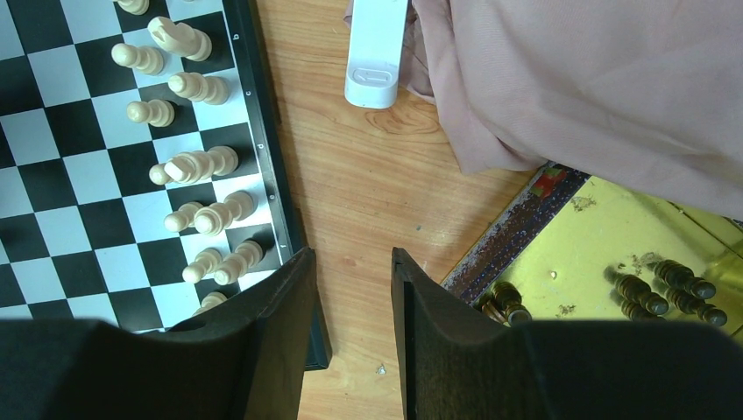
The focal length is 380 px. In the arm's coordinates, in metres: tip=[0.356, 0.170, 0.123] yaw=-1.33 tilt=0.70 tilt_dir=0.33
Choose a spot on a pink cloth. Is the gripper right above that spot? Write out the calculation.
Pink cloth: pixel (591, 85)
Where the gripper would land: (371, 211)
Offset right in the picture ≈ 0.087 m
Offset up in the picture ≈ 0.065 m
Picture right, in the arm's axes = (cos(yaw), sin(yaw)) = (cos(-1.33), sin(-1.33)) = (0.238, -0.971)
Picture up, in the arm's axes = (-sin(yaw), cos(yaw)) = (0.971, 0.238)
Move = offset right × picture right + offset up × picture up = 0.087 × (0.238, -0.971) + 0.065 × (0.971, 0.238) = (0.084, -0.069) m
Target = tip + move = (0.356, 0.170) + (0.084, -0.069) = (0.440, 0.101) m
Length of the move = √(0.084² + (-0.069)²) = 0.109 m
Lined up (within 0.02 m)? 0.109 ≥ 0.02, so no
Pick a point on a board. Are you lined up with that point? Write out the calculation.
Board: pixel (94, 260)
Where the gripper would land: (371, 211)
Offset right in the picture ≈ -0.187 m
Offset up in the picture ≈ -0.034 m
Picture right, in the arm's axes = (cos(yaw), sin(yaw)) = (cos(-1.33), sin(-1.33)) = (0.238, -0.971)
Picture up, in the arm's axes = (-sin(yaw), cos(yaw)) = (0.971, 0.238)
Move = offset right × picture right + offset up × picture up = -0.187 × (0.238, -0.971) + (-0.034) × (0.971, 0.238) = (-0.078, 0.173) m
Target = tip + move = (0.356, 0.170) + (-0.078, 0.173) = (0.278, 0.343) m
Length of the move = √((-0.078)² + 0.173²) = 0.190 m
Lined up (within 0.02 m)? 0.190 ≥ 0.02, so no
